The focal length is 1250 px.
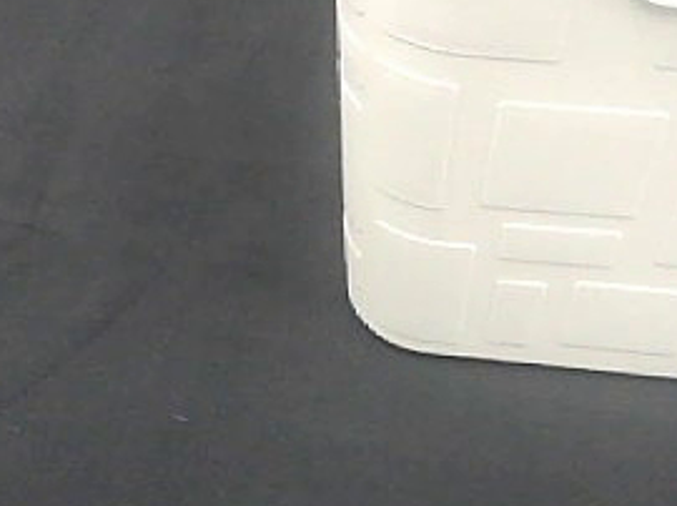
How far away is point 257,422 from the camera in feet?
1.413

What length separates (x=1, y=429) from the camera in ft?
1.392

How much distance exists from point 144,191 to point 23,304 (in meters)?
0.073

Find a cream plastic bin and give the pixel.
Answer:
(670, 181)

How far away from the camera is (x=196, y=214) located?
499mm

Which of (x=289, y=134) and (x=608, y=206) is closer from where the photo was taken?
(x=608, y=206)

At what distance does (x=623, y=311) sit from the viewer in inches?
16.66

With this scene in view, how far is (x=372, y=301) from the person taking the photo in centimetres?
44.1

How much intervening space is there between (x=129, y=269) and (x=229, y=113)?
97 millimetres

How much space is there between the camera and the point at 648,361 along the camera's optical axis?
443 millimetres

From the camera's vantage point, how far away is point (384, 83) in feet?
1.172

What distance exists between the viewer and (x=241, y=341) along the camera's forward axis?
17.92 inches

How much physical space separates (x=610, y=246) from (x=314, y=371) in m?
0.114

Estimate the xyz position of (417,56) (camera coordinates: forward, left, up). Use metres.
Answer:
(0.345, -0.021, 0.053)

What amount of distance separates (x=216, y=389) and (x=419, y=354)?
0.075m

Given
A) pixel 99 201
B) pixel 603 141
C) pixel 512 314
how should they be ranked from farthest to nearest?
pixel 99 201
pixel 512 314
pixel 603 141

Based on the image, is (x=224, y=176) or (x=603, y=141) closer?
(x=603, y=141)

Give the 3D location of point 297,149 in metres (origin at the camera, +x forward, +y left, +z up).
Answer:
(0.527, 0.017, 0.043)
